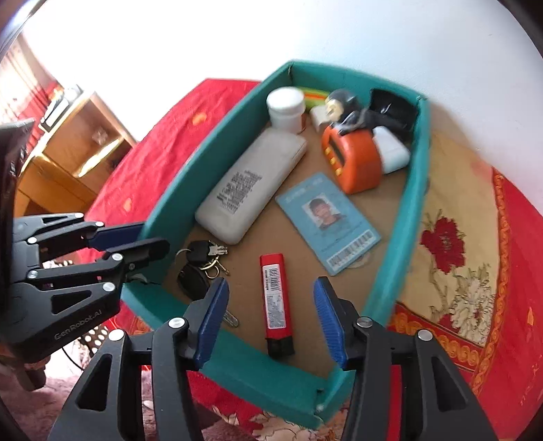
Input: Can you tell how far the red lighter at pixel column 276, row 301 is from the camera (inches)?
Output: The camera is 6.3in from the red lighter at pixel column 276, row 301.
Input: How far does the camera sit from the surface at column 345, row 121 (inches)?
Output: Looks like 6.1in.
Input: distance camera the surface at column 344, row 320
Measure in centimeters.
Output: Roughly 7.7cm from the viewpoint.
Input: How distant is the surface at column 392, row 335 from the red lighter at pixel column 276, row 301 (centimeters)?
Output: 10.5cm or so.
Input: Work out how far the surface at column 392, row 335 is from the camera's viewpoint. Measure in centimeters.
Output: Close to 6.6cm.
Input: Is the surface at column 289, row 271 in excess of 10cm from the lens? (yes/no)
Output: Yes
